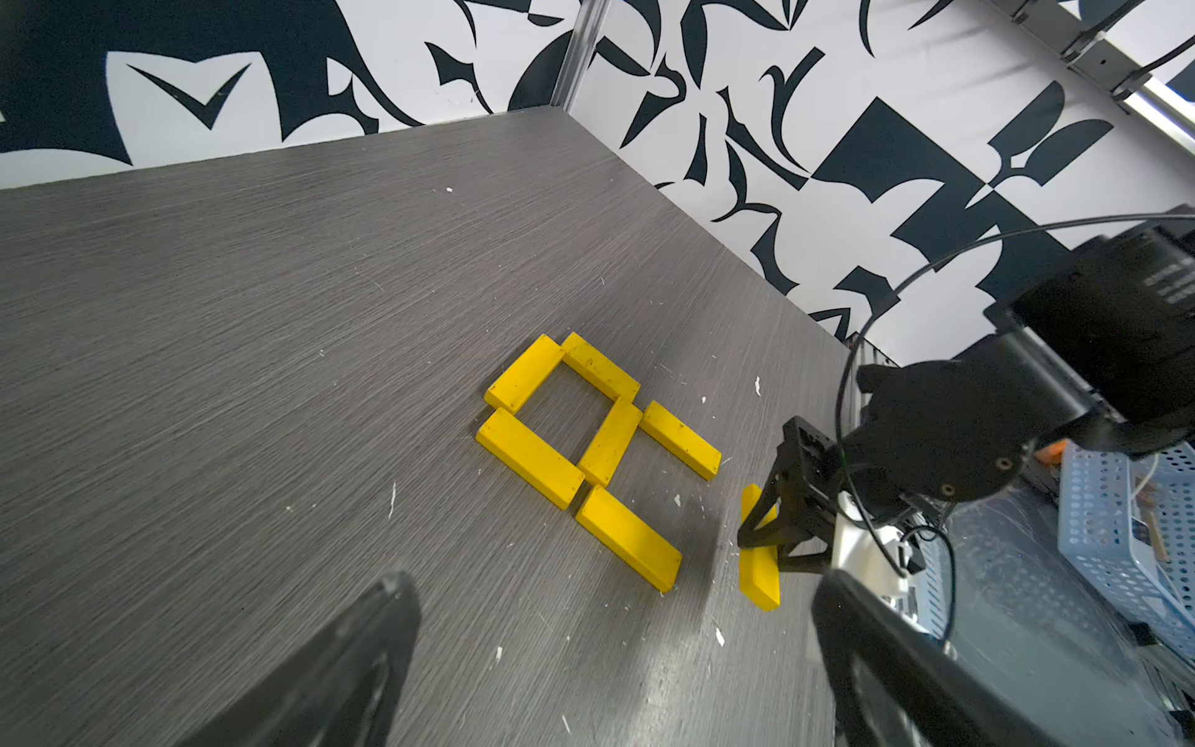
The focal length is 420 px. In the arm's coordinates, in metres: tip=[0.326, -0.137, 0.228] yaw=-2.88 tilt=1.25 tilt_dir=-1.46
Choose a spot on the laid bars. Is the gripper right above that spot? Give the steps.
Laid bars: pixel (526, 465)
Going straight down, the gripper lands at: (453, 705)
Gap right in the picture ≈ 0.020 m
Gap up in the picture ≈ 0.138 m
Picture right, in the arm's axes = (cos(yaw), sin(yaw)) = (cos(-2.88), sin(-2.88)) = (-0.966, -0.259)
Picture up, in the arm's axes = (-sin(yaw), cos(yaw)) = (0.259, -0.966)
Move = gap right × picture right + gap up × picture up = 0.020 × (-0.966, -0.259) + 0.138 × (0.259, -0.966) = (0.016, -0.138) m
New position = tip + move = (0.326, -0.137) + (0.016, -0.138) = (0.342, -0.275) m
Distance to move = √(0.016² + (-0.138)²) = 0.139 m
Lined up (within 0.02 m)? 0.139 ≥ 0.02, so no
